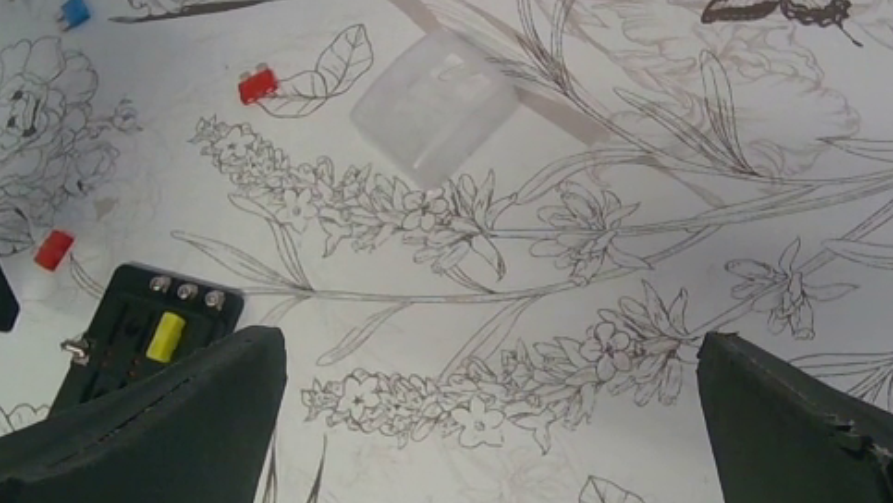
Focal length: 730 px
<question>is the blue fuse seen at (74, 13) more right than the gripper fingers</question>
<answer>Nope</answer>
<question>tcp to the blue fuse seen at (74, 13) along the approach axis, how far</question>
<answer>288 millimetres</answer>
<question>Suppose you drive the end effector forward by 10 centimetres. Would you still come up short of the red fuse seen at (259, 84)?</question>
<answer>Yep</answer>
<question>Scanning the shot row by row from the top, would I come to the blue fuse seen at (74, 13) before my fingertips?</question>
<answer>Yep</answer>
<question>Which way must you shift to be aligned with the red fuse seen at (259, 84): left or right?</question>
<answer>Left</answer>
